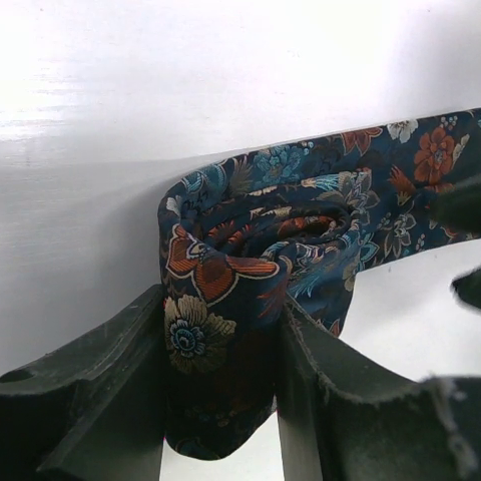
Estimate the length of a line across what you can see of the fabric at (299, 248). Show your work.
Real size ≈ 7.6 cm
Edges: (222, 161), (349, 303)
Size in pixels = √((349 − 222)² + (303 − 161)²) = 191 px
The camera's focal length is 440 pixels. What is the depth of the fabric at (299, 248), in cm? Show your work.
Depth = focal length × real size ÷ size in pixels = 440 × 7.6 ÷ 191 = 17.5 cm
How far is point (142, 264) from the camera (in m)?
0.163
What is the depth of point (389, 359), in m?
0.261
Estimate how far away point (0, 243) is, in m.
0.135
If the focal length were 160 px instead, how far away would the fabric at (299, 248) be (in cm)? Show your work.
Depth = focal length × real size ÷ size in pixels = 160 × 7.6 ÷ 191 = 6.4 cm
